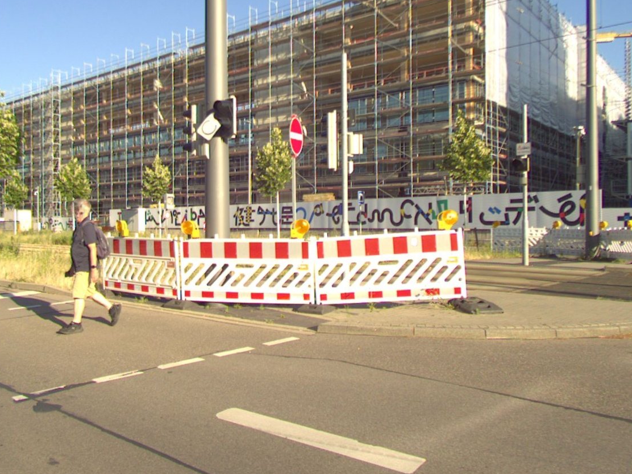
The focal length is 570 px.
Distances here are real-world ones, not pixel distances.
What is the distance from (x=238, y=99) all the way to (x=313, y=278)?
55.3m

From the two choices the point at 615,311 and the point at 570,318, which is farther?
the point at 615,311

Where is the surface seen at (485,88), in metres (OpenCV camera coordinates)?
(12.09, -10.47, 42.73)

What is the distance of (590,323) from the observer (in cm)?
725

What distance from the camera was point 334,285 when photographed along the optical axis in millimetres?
11761

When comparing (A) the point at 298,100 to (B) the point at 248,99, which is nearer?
(A) the point at 298,100

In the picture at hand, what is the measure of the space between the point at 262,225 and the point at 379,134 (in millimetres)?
12646

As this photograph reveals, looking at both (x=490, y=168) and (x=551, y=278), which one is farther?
(x=490, y=168)

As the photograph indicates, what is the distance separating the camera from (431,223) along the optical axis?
3714 centimetres

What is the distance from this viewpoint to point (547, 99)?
186 feet

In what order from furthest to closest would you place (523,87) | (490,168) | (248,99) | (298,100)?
(248,99)
(298,100)
(523,87)
(490,168)

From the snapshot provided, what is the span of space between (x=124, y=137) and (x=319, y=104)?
28843 mm

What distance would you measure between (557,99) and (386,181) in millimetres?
22526

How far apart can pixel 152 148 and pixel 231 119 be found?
12136 millimetres

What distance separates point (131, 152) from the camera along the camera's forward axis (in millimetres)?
67211

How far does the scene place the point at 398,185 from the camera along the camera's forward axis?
48.8m

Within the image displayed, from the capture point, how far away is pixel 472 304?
7.95 metres

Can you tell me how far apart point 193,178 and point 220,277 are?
4974 cm

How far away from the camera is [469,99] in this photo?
4352 centimetres

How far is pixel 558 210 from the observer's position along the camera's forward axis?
32084 mm

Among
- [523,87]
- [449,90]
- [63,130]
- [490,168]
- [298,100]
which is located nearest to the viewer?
[490,168]

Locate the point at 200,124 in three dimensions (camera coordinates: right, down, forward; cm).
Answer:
(-1279, -1210, 6112)

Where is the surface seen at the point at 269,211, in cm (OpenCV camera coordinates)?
(-400, -212, 4734)
